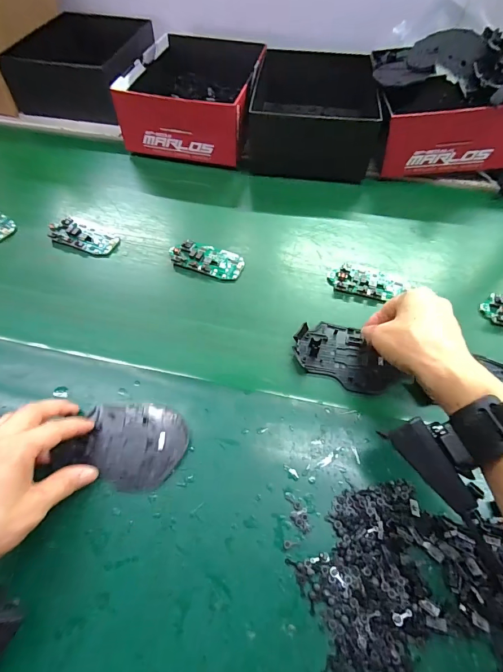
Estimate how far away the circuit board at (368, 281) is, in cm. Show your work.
Opposite edges: (328, 272), (405, 291)
Actual span ≈ 9.7 cm
Span in pixels = √((405 − 328)² + (291 − 272)²) = 79 px
Focal length ≈ 350 px
Distance from the camera = focal length × actual span ÷ span in pixels = 350 × 9.7 ÷ 79 = 43.0 cm
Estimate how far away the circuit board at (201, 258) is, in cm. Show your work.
Opposite edges: (170, 248), (242, 272)
Actual span ≈ 9.7 cm
Span in pixels = √((242 − 170)² + (272 − 248)²) = 76 px
Distance from the camera = focal length × actual span ÷ span in pixels = 350 × 9.7 ÷ 76 = 44.7 cm
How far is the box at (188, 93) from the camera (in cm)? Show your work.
Opposite edges: (110, 87), (251, 87)
Actual span ≈ 23.6 cm
Span in pixels = 251 − 110 = 141 px
Distance from the camera = focal length × actual span ÷ span in pixels = 350 × 23.6 ÷ 141 = 58.6 cm
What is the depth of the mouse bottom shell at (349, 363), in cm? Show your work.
Opposite edges: (295, 333), (401, 380)
Actual span ≈ 12.6 cm
Span in pixels = √((401 − 295)² + (380 − 333)²) = 116 px
Distance from the camera = focal length × actual span ÷ span in pixels = 350 × 12.6 ÷ 116 = 38.0 cm
